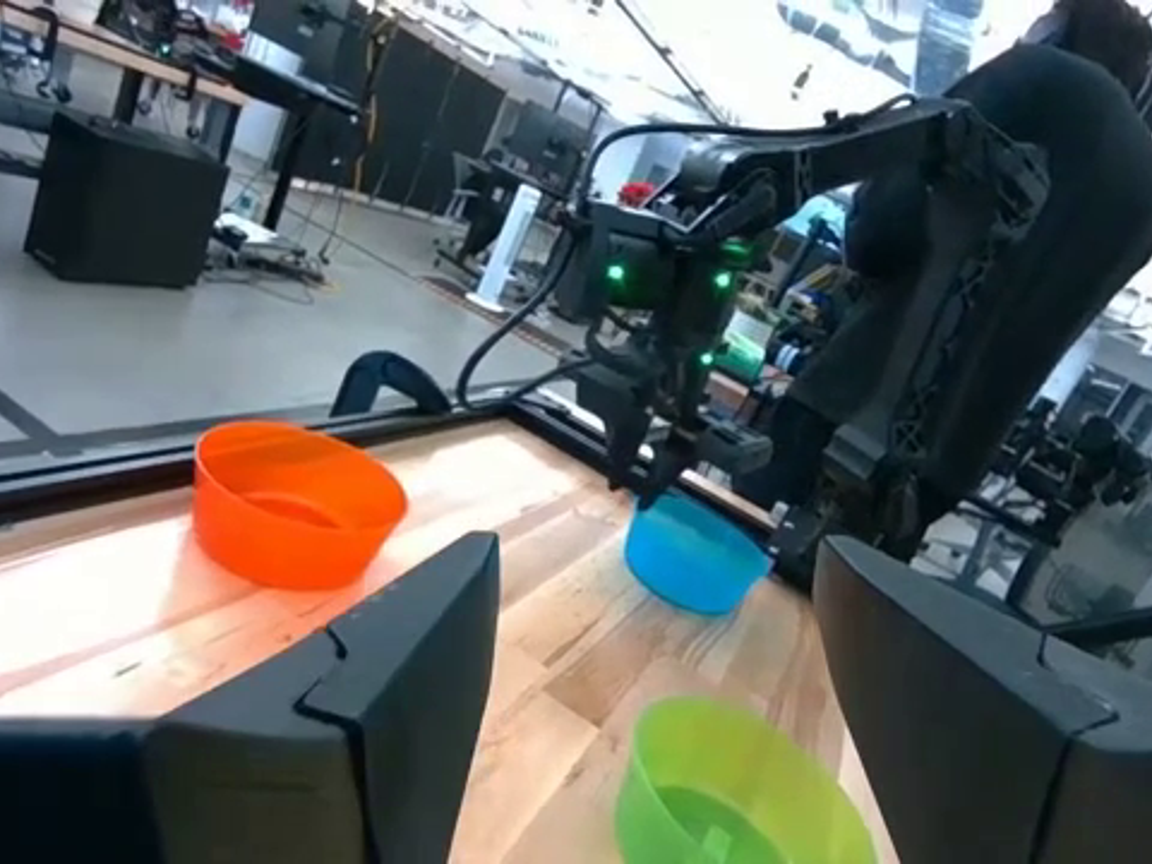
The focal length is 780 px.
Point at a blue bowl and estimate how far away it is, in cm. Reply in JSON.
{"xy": [699, 562], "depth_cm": 60.9}
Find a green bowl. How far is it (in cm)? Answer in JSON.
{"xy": [730, 800], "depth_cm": 40.4}
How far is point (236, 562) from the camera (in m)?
0.407
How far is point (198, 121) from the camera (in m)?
3.663
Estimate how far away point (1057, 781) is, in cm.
5.8
